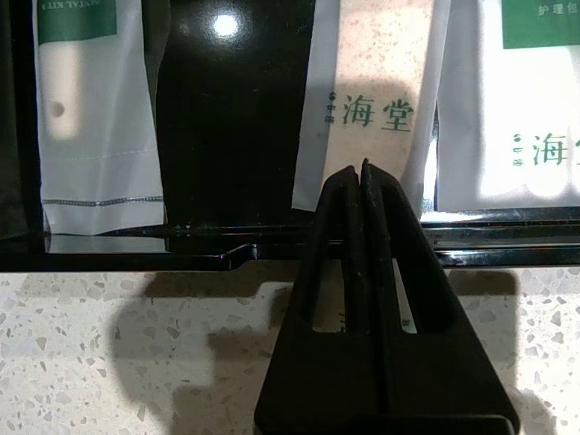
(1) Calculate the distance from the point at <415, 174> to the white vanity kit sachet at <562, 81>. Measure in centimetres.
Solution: 4.8 cm
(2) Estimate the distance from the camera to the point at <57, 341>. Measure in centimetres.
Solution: 17.9 cm
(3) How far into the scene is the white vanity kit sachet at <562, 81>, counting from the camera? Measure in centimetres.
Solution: 13.0 cm
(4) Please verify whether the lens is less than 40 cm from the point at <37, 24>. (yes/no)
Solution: Yes
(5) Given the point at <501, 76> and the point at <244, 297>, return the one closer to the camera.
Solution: The point at <501, 76>
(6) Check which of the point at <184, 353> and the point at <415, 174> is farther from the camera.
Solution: The point at <184, 353>
